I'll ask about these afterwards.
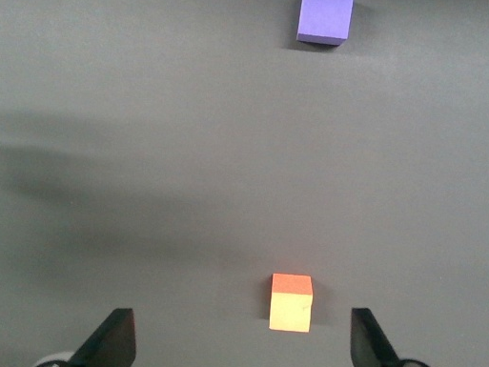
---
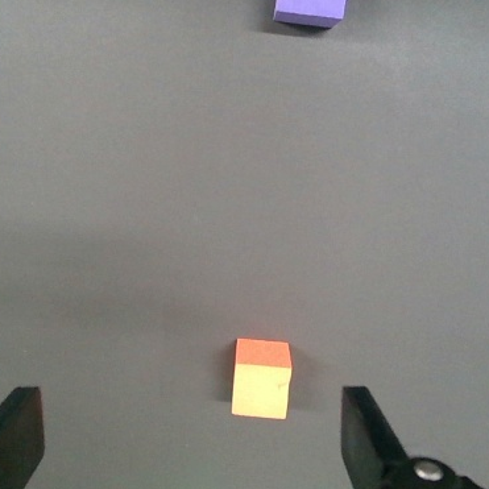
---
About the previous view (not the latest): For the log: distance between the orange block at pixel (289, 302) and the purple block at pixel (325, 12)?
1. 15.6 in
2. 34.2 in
1
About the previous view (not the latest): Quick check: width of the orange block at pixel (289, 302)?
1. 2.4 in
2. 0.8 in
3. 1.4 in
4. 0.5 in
1
